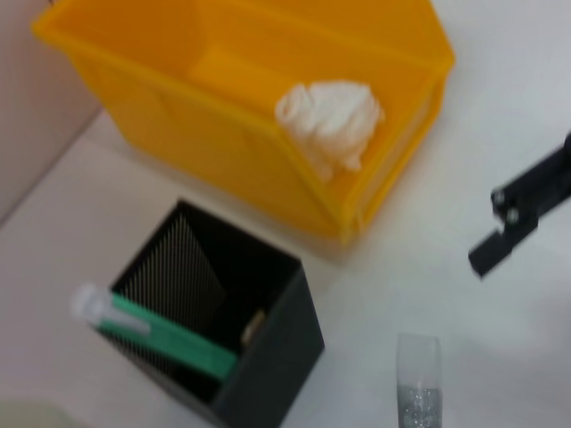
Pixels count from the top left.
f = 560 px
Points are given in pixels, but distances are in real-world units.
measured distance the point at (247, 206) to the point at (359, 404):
15.4 cm
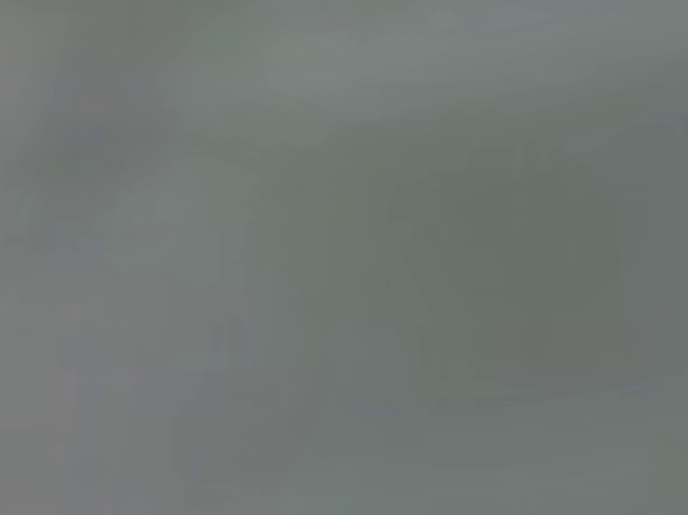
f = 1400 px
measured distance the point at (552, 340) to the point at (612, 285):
1.1 cm
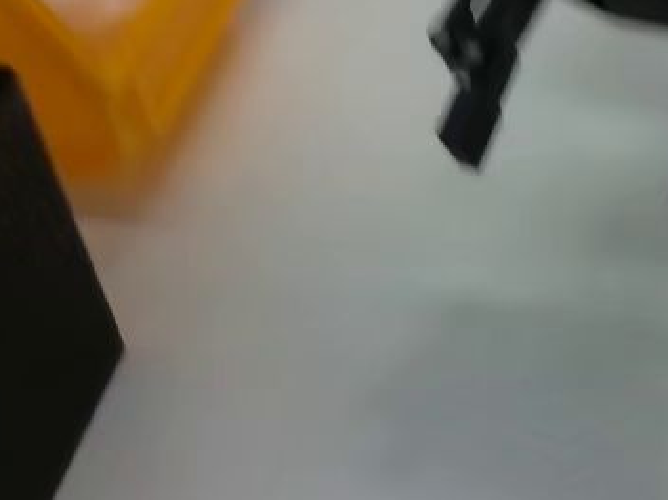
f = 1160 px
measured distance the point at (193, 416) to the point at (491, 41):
14.0 cm
